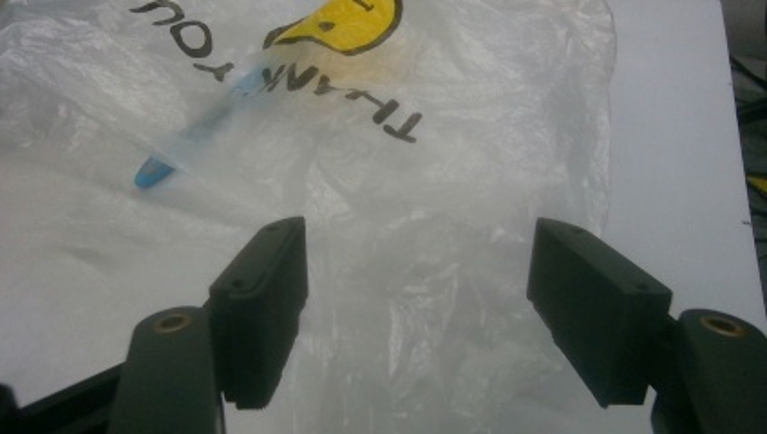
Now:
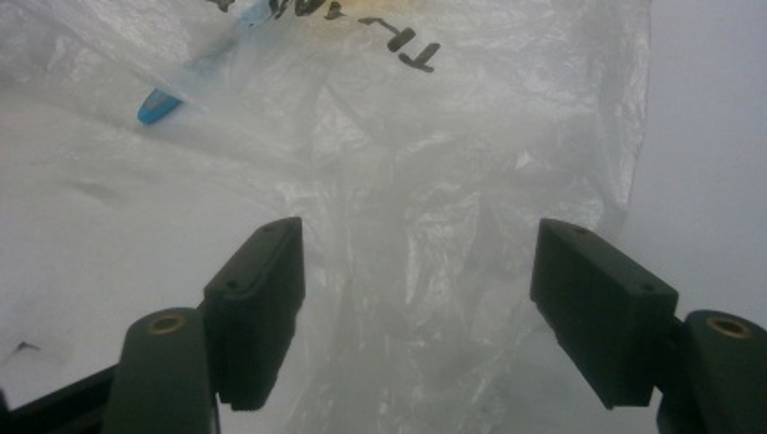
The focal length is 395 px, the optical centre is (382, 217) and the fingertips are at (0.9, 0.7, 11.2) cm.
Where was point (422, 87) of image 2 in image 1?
[405, 158]
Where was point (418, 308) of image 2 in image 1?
[401, 379]
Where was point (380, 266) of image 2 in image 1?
[364, 341]
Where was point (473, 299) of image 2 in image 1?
[452, 369]
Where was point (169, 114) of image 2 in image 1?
[164, 179]
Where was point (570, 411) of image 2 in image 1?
out of view
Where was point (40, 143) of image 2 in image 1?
[38, 208]
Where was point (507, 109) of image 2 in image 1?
[484, 179]
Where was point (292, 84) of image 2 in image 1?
[282, 153]
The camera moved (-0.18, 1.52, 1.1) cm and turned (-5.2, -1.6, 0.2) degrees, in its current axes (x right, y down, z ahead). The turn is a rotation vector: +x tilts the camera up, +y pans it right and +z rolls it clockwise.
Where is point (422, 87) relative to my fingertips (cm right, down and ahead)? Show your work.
In image 1: (405, 158)
Lens distortion: small
With the camera's turn undone = (405, 158) rotated by (5.2, 1.6, -0.2) degrees = (416, 120)
Disparity in y = 120 − 87 = 33 px
Pixels from centre = 120 − 217 = -97 px
Depth = (focal length × move down − pixels from centre × move ahead) / disparity = (395 × 1.52 − (-97) × 1.1) / 33 = (600.4 − (-106.7)) / 33 = 707.1 / 33 = 21.4 cm
Right of the camera = (x − centre x) × depth / focal length = (422 − 382) × 21.4 / 395 = 2.2 cm
Down from the camera = (y − centre y) × depth / focal length = (87 − 217) × 21.4 / 395 = -7.0 cm
From the fingertips = (right, down, depth) − fingertips = (2.2, -7.0, 21.4) − (0.9, 0.7, 11.2) = (1.3, -7.7, 10.2) cm
Between the fingers? no
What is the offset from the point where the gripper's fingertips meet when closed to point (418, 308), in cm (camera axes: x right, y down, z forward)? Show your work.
In image 1: (401, 379)
Lens distortion: small
With the camera's turn undone = (401, 379) rotated by (5.2, 1.6, -0.2) degrees = (412, 339)
Disparity in y = 339 − 308 = 31 px
Pixels from centre = 339 − 217 = 122 px
Depth = (focal length × move down − pixels from centre × move ahead) / disparity = (395 × 1.52 − 122 × 1.1) / 31 = (600.4 − 134.2) / 31 = 466.2 / 31 = 15.0 cm
Right of the camera = (x − centre x) × depth / focal length = (418 − 382) × 15.0 / 395 = 1.4 cm
Down from the camera = (y − centre y) × depth / focal length = (308 − 217) × 15.0 / 395 = 3.5 cm
From the fingertips = (right, down, depth) − fingertips = (1.4, 3.5, 15.0) − (0.9, 0.7, 11.2) = (0.5, 2.8, 3.8) cm
Between the fingers? no
